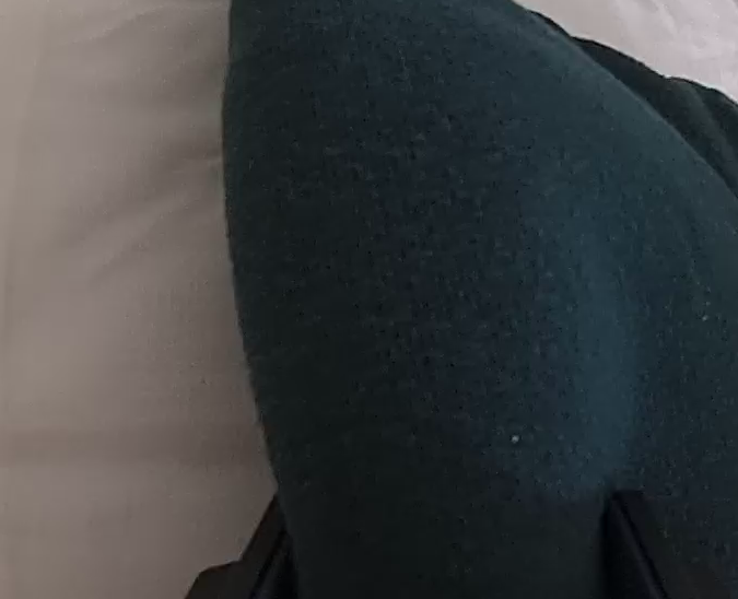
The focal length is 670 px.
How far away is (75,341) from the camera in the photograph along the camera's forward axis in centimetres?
13.6

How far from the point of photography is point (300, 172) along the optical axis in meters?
0.106

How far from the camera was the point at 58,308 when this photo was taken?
0.452 ft

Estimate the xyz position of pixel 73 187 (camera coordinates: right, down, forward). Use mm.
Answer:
(-73, -28, 153)

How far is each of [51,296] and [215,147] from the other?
0.191 feet

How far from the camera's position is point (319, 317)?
99 mm

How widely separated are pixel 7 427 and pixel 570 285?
0.113m

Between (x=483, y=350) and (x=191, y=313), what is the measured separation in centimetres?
7.6

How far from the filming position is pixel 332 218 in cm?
10.2

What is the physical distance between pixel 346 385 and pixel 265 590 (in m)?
0.031

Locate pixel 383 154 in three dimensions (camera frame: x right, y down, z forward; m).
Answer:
(0.002, -0.023, 0.106)

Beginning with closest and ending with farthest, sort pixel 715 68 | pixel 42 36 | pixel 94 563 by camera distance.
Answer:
pixel 94 563 → pixel 42 36 → pixel 715 68

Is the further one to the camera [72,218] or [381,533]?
[72,218]

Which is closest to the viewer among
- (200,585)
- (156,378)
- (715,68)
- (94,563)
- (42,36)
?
(200,585)

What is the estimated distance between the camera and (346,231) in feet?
0.333

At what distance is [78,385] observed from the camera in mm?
132

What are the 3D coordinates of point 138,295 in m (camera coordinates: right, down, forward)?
(-0.052, -0.001, 0.145)

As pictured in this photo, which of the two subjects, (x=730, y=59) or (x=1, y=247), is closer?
(x=1, y=247)

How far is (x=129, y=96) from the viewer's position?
0.170 m

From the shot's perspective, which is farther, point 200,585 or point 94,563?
point 94,563

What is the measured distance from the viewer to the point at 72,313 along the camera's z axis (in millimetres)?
138

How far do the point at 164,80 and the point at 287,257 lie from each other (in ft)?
0.333

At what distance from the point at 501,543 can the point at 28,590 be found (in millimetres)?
90
